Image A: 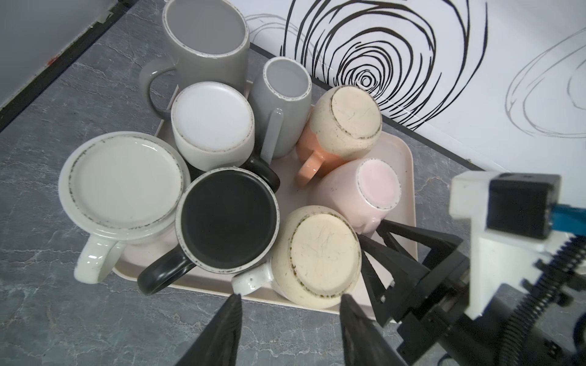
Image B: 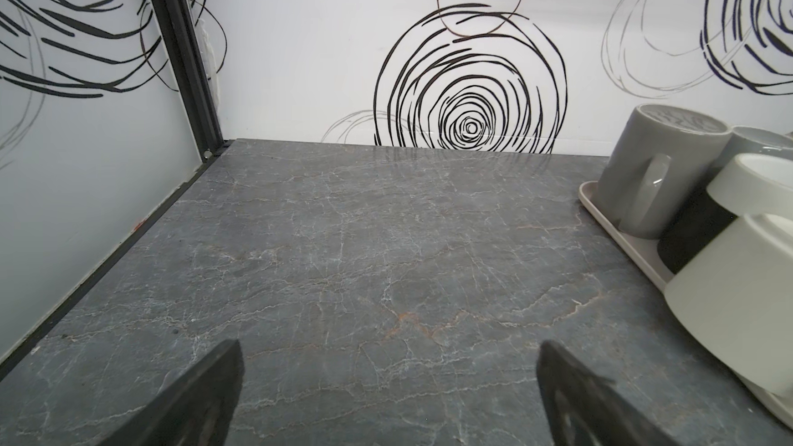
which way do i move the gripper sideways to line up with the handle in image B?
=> Right.
